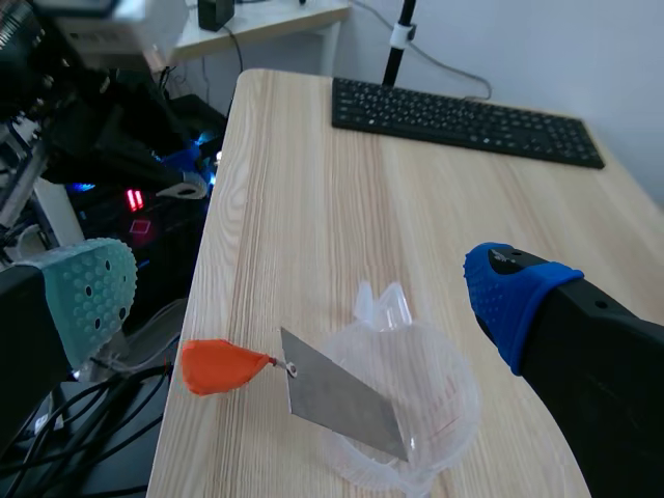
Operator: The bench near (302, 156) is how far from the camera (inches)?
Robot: roughly 19.7 inches
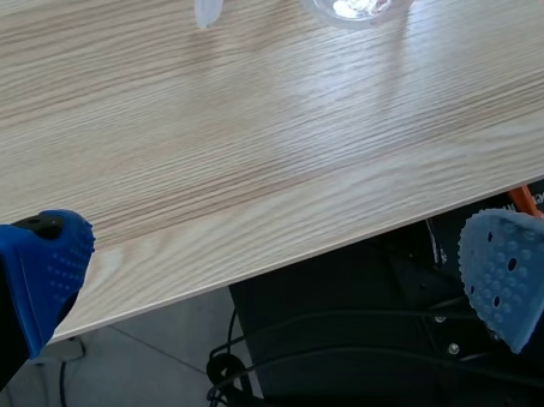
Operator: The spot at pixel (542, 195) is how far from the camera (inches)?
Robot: roughly 11.1 inches
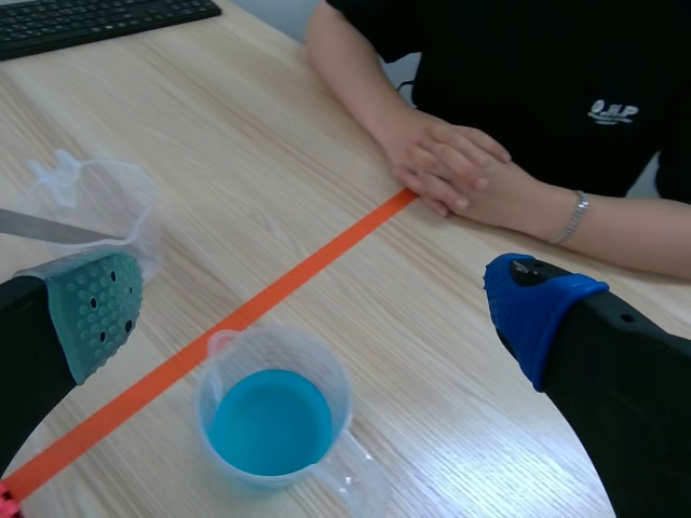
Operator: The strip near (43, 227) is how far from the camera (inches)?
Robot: roughly 12.2 inches
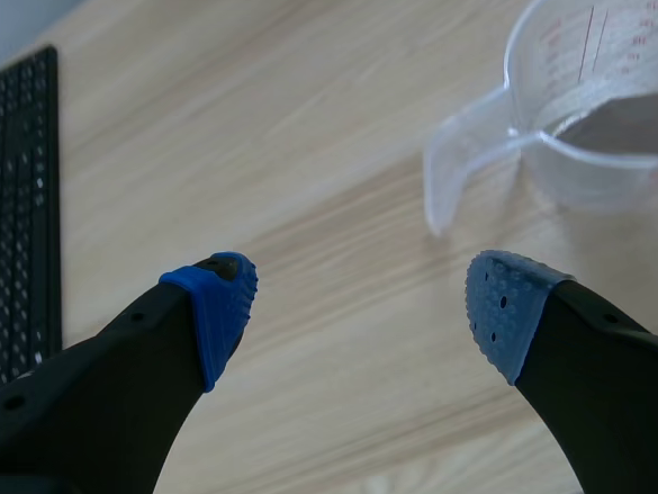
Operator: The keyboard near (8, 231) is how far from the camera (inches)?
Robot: roughly 15.8 inches
